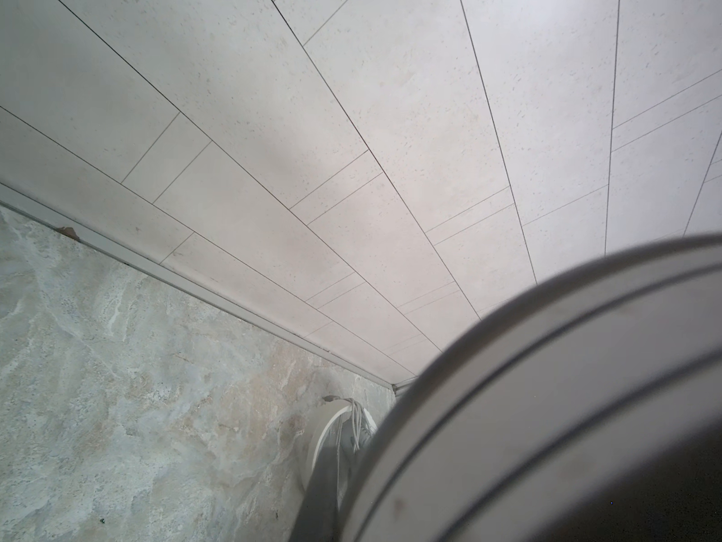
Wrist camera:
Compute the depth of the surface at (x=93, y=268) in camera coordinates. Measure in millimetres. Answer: 342 millimetres from the camera.
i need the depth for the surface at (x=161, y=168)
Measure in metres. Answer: It's roughly 0.343 metres from the lens.
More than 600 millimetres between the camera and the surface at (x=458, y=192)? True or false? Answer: false
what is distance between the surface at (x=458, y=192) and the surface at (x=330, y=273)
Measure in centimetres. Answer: It comes to 23.7 centimetres.
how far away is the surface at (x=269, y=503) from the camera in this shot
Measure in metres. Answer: Looks like 0.409 metres.
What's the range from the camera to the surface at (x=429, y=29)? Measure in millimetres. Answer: It's roughly 299 millimetres from the lens.
